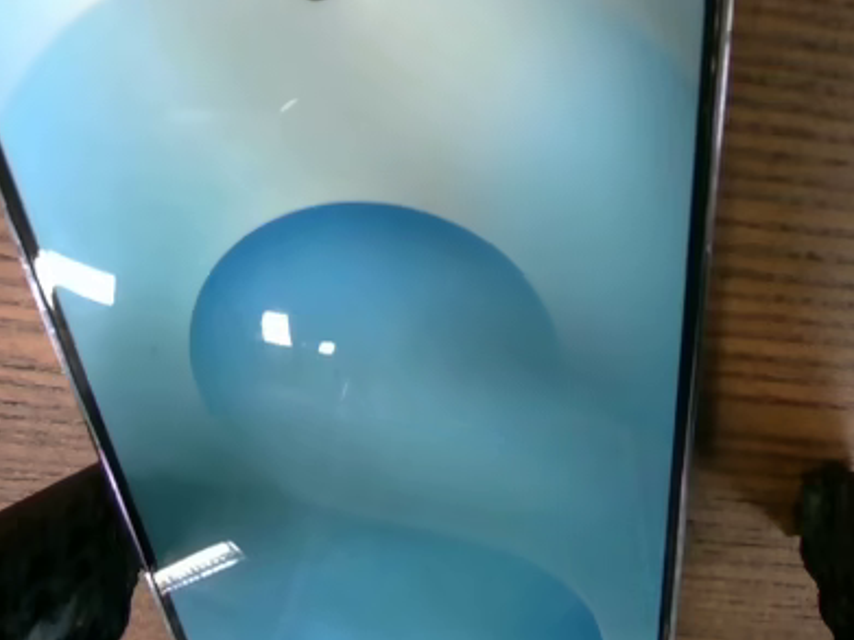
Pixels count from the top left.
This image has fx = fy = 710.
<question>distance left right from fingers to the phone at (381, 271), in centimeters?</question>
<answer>Left 1.0 centimeters.</answer>
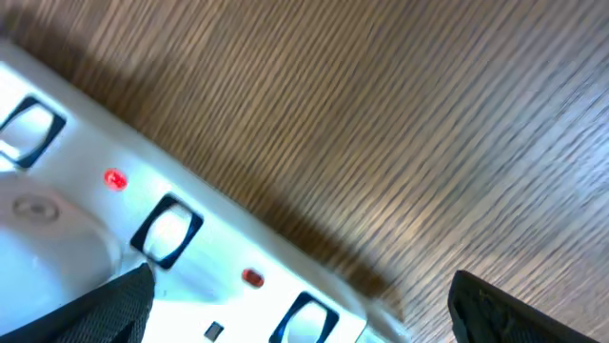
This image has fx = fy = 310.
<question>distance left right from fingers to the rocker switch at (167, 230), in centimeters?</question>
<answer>Left 4.3 centimeters.</answer>
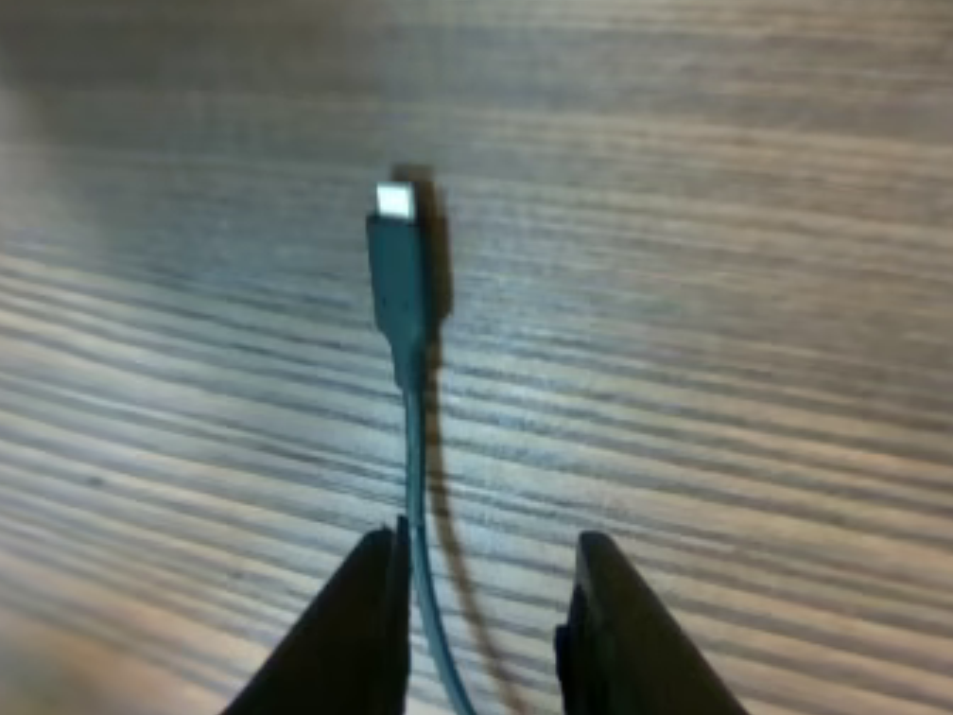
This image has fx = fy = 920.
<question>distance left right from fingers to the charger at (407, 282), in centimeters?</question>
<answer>Left 1.6 centimeters.</answer>
